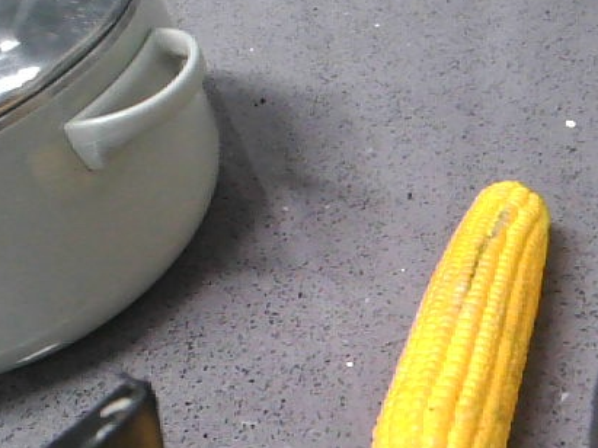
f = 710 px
How far is the spot at (67, 118) to the corn located at (470, 341) (centimetres)? A rough figure will do. Just the number.

19

How far is it from the spot at (517, 413) over to the spot at (146, 96) (centimetres)? A rough figure will do. Just the number.

22

How far away from the viewer does the corn located at (470, 341) sit (centimetres)? A rough figure will do. Just the number.

27

The spot at (25, 146) — depth (centimetres)? A rough figure will do. Just the number.

29

Say which is nearer to the lens: the spot at (146, 96) or the spot at (409, 214).

spot at (146, 96)

how far is the spot at (409, 214) from the spot at (140, 307) in real life
[centimetres] A rough figure will do. Just the number.

15

